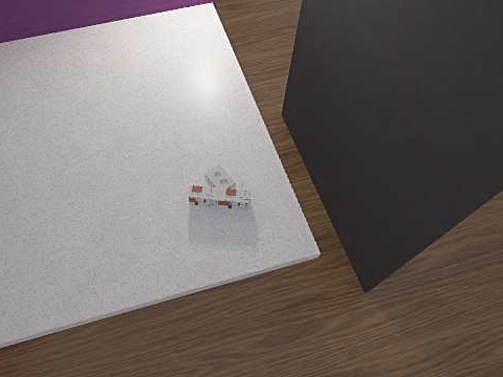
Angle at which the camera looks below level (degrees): 60
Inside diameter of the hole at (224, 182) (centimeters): 2.2
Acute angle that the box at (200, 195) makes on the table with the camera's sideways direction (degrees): 5
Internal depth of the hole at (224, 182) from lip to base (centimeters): 0.4
